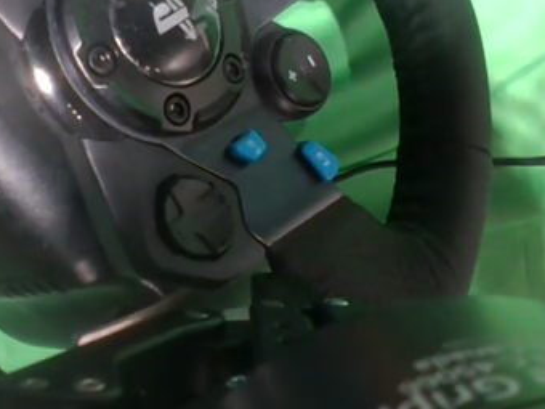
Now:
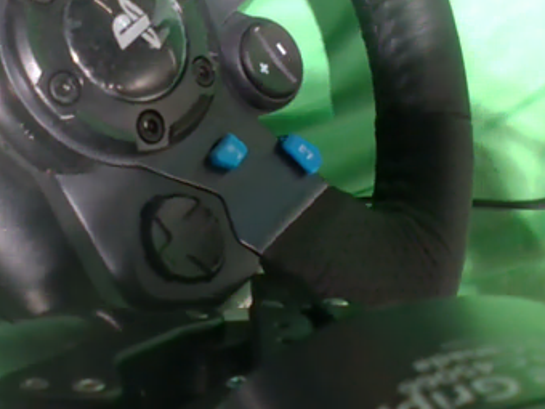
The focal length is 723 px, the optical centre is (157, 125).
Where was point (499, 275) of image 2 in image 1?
[515, 229]
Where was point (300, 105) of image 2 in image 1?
hidden
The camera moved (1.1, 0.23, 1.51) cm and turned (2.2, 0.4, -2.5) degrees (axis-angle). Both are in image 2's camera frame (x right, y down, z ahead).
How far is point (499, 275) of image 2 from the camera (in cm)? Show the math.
In image 1: (515, 229)
Lens distortion: small
With the camera's turn undone = (515, 229) rotated by (-2.2, -0.4, 2.5) degrees = (506, 273)
Disparity in x = 506 − 499 = 7 px, too small to triangulate
Estimated depth ≈ 39.1 cm
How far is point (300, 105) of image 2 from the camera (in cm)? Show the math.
In image 1: hidden, so can't triangulate
Estimated depth ≈ 37.3 cm
